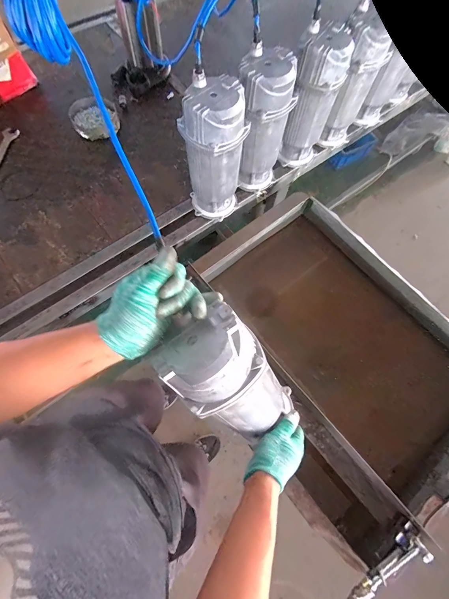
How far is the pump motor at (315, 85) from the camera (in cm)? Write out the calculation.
Edge pixels: (332, 21), (296, 167)
True size ≈ 40.6 cm
Size in pixels = √((332 - 296)² + (167 - 21)²) = 150 px
Focal length ≈ 270 px
Distance from the camera = focal length × true size / size in pixels = 270 × 40.6 / 150 = 73.1 cm
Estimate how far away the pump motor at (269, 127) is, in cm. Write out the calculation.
Edge pixels: (267, 48), (267, 186)
True size ≈ 34.7 cm
Size in pixels = 186 - 48 = 138 px
Distance from the camera = focal length × true size / size in pixels = 270 × 34.7 / 138 = 67.9 cm
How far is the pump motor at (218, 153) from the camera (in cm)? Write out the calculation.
Edge pixels: (224, 73), (196, 214)
True size ≈ 34.1 cm
Size in pixels = √((224 - 196)² + (214 - 73)²) = 144 px
Distance from the camera = focal length × true size / size in pixels = 270 × 34.1 / 144 = 63.9 cm
